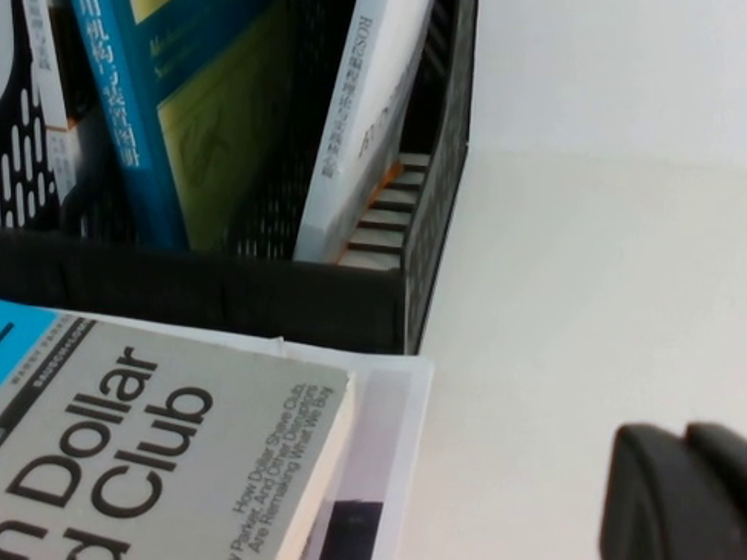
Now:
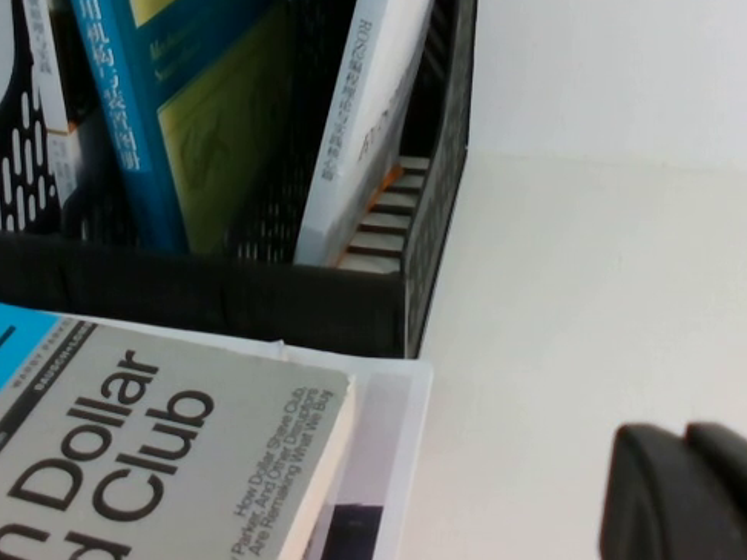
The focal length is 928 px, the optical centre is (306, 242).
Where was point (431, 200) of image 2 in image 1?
[432, 196]
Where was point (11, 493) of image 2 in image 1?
[9, 489]
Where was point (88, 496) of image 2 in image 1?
[86, 492]
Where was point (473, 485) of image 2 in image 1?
[472, 482]
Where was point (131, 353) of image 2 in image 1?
[129, 350]
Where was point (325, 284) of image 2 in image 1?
[325, 281]
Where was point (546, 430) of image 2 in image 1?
[546, 427]
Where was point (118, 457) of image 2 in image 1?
[117, 454]
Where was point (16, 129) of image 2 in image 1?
[15, 126]
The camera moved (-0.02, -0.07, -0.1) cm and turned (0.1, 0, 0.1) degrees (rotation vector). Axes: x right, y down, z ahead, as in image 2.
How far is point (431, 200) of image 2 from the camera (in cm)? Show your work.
Match in image 1: (432, 196)
Lens distortion: small
Without the rotation = (432, 196) rotated by (-0.1, 0, -0.1) degrees = (432, 197)
Disparity in y = 197 - 200 = -3 px, too small to triangulate
Depth ≈ 46.8 cm
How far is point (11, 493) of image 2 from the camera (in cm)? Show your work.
Match in image 1: (9, 489)
Lens distortion: small
Without the rotation = (9, 489) rotated by (-0.1, 0, -0.1) degrees = (9, 491)
Disparity in x = 9 - 11 = -2 px, too small to triangulate
Depth ≈ 31.5 cm
